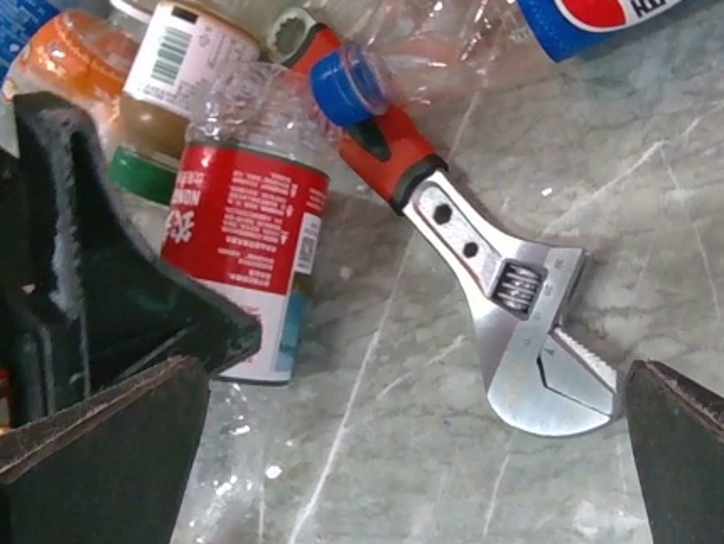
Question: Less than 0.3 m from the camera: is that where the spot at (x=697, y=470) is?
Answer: yes

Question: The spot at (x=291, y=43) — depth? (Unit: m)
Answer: about 0.370 m

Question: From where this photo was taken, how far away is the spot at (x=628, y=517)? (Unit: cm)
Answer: about 24.1 cm

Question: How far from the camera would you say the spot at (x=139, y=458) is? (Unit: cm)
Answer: about 12.2 cm

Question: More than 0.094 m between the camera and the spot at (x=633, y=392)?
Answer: yes

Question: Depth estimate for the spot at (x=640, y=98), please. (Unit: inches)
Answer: about 10.5 in

